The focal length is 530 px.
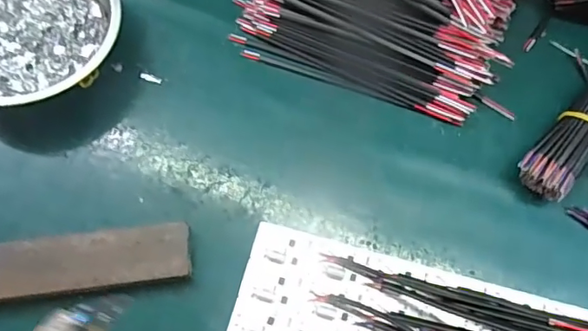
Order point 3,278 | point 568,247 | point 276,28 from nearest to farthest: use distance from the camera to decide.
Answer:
1. point 3,278
2. point 568,247
3. point 276,28

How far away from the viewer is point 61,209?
14.09 inches

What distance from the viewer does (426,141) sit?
38.5 cm

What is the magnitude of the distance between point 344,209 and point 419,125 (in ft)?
0.286

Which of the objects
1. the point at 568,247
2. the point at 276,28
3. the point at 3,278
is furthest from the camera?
the point at 276,28

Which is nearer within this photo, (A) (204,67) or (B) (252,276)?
(B) (252,276)

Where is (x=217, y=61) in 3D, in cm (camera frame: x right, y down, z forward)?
(-5.8, -8.0, 40.0)

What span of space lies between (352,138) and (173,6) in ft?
0.584

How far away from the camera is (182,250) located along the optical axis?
1.114ft

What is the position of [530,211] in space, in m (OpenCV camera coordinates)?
(0.167, 0.033, 0.368)

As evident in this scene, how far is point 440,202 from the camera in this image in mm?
369

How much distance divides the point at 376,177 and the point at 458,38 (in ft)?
0.382

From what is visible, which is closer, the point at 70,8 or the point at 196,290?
the point at 196,290

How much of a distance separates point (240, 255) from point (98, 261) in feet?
0.289

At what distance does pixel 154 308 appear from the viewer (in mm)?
342

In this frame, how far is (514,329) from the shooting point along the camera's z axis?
33.5cm

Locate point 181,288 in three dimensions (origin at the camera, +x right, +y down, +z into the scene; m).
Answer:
(-0.072, 0.079, 0.346)

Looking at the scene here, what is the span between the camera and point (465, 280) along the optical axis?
1.151ft

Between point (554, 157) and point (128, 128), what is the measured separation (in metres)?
0.298

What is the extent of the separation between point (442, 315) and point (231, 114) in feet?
0.660

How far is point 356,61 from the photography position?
0.396m

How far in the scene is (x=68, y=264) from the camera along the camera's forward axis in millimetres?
330
